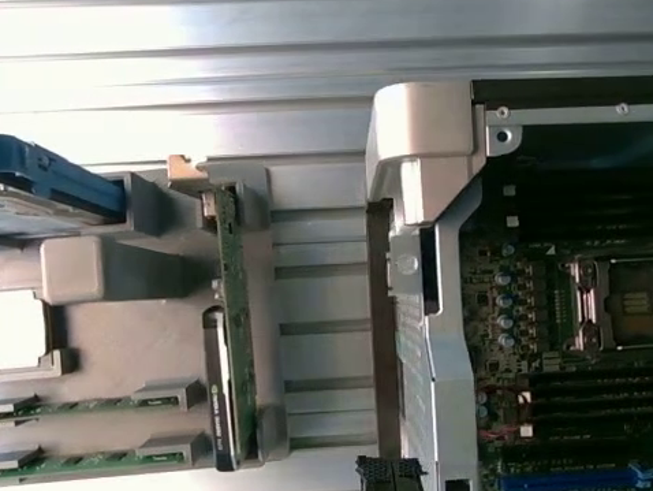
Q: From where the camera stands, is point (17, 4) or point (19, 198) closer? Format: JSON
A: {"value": "point (19, 198)"}
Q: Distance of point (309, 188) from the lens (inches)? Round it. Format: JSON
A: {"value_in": 15}
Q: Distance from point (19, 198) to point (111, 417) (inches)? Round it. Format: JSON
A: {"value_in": 7}
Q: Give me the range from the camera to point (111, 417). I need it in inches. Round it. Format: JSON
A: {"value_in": 15}
